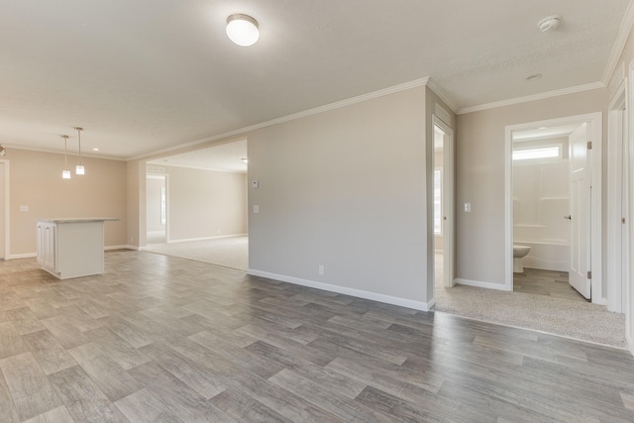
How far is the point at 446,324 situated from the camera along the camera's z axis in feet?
9.45

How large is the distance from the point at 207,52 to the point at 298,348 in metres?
2.69

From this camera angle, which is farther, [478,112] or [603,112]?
[478,112]

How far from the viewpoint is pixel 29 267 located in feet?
18.4

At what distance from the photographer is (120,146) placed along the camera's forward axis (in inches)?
262

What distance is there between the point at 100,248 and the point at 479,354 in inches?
231

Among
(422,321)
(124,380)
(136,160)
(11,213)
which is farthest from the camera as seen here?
(136,160)

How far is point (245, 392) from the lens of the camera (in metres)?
1.84

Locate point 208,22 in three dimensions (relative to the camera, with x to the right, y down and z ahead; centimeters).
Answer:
(-81, -141, 218)

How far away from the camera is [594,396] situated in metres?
1.79

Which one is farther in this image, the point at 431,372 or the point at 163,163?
the point at 163,163

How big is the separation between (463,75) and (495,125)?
4.20 ft

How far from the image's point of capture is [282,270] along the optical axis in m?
4.59

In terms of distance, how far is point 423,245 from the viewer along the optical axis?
3234 mm

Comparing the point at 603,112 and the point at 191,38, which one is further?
the point at 603,112

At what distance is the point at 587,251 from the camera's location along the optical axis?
352cm

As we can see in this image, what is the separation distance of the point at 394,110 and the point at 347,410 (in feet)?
9.80

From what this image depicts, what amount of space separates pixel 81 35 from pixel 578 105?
5.08 m

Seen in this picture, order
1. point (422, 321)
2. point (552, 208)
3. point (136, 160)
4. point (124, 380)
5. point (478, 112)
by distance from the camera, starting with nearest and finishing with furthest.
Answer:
point (124, 380) → point (422, 321) → point (478, 112) → point (552, 208) → point (136, 160)

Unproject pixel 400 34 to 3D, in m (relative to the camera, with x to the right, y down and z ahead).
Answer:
(0.67, -1.43, 2.36)

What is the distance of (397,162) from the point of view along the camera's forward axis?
3.40 meters

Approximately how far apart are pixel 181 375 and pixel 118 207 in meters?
8.01

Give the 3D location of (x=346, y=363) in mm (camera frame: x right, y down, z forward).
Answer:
(217, 1128, 2176)
